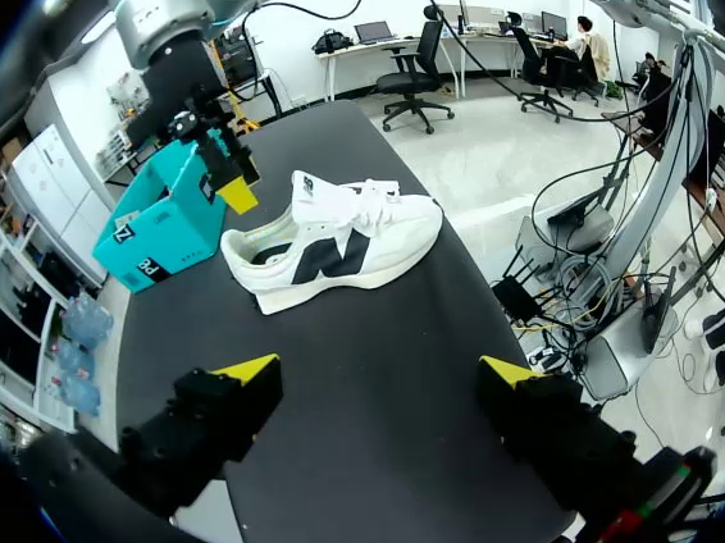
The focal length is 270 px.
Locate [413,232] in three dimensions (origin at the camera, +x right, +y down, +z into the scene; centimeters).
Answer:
(6.4, -5.0, 33.8)

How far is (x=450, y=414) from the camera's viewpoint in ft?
0.800

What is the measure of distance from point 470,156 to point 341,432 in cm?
194.1

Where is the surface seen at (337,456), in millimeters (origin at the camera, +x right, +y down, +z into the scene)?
(-29, 199, 240)

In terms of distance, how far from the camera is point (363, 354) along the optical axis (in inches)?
12.03

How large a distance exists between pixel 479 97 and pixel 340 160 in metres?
2.798

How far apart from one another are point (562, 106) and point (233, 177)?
127.84 inches

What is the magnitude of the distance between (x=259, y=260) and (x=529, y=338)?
92.3 cm

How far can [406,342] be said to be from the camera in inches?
11.88

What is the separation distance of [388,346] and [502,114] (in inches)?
107.21

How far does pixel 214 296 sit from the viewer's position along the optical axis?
408 millimetres

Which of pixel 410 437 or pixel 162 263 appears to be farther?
pixel 162 263

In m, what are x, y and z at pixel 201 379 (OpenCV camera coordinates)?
(-0.050, 0.034, 0.069)

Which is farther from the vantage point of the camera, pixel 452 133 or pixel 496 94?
pixel 496 94

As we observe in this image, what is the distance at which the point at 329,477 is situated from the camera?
0.227 m

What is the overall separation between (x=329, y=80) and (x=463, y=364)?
118.76 inches

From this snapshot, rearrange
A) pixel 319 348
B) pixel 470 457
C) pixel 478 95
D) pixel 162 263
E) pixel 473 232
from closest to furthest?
1. pixel 470 457
2. pixel 319 348
3. pixel 162 263
4. pixel 473 232
5. pixel 478 95

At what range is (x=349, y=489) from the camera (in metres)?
0.216

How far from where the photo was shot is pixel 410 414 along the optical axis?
254 millimetres

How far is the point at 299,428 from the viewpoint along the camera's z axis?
0.266m

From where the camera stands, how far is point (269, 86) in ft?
7.396

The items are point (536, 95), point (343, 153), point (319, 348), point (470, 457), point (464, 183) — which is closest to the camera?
point (470, 457)

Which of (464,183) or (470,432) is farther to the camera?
(464,183)
